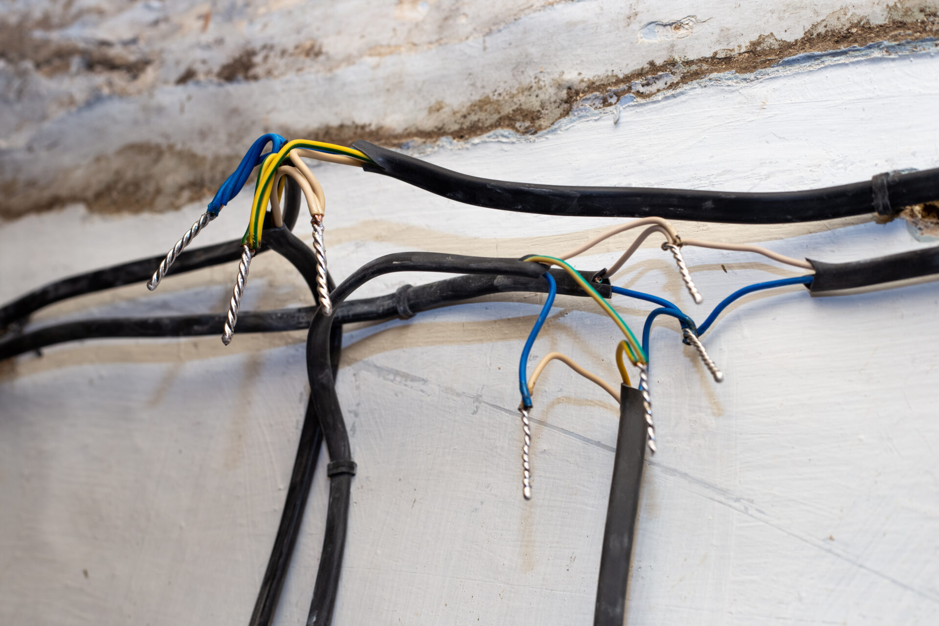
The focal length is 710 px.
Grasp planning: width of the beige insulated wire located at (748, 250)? about 2 mm
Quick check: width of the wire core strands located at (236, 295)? about 3 mm
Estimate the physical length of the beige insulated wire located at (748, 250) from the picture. about 42 mm
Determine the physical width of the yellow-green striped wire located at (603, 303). about 2 mm
